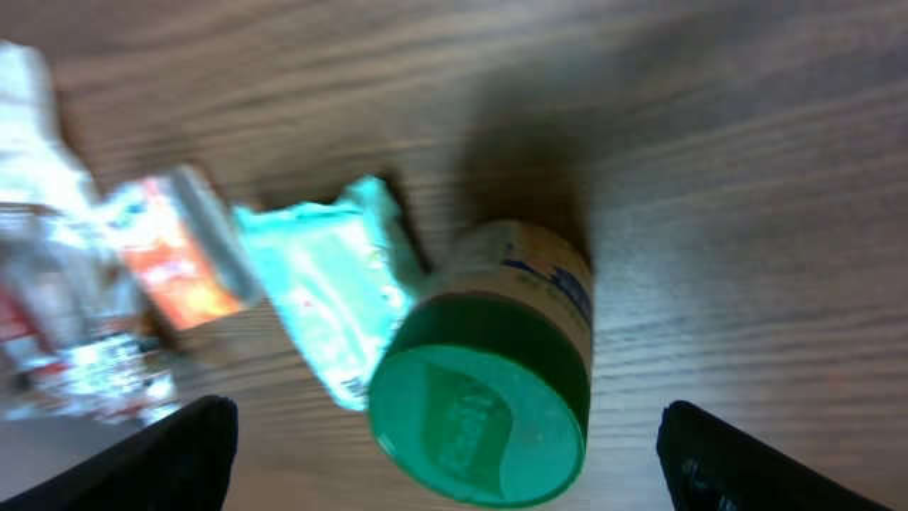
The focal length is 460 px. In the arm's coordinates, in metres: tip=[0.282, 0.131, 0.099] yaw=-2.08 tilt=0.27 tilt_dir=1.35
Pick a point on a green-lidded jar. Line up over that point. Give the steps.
Green-lidded jar: pixel (480, 383)
Spot straight below the gripper: (483, 322)
Offset right in the picture ≈ 0.001 m
Offset up in the picture ≈ -0.013 m
Picture right, in the arm's axes = (cos(yaw), sin(yaw)) = (cos(-2.08), sin(-2.08)) = (-0.487, -0.873)
Picture up, in the arm's axes = (-sin(yaw), cos(yaw)) = (0.873, -0.487)
Move = offset right × picture right + offset up × picture up = 0.001 × (-0.487, -0.873) + (-0.013) × (0.873, -0.487) = (-0.012, 0.005) m
Goal = tip + move = (0.282, 0.131) + (-0.012, 0.005) = (0.270, 0.136) m
Distance to move = √((-0.012)² + 0.005²) = 0.013 m
Lined up before the move (within 0.02 m)? 0.013 < 0.02, so yes
